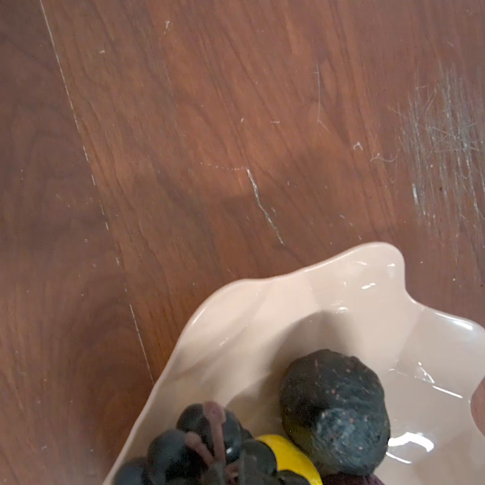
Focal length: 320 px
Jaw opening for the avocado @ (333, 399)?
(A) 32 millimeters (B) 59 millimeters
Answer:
(B)
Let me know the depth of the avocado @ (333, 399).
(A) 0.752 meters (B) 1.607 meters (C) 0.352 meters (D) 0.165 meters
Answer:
(D)
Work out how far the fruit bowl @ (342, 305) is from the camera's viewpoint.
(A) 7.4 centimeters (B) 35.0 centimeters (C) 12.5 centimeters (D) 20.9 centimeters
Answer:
(D)
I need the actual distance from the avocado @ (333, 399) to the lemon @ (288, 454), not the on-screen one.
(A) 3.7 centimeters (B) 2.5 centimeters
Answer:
(A)
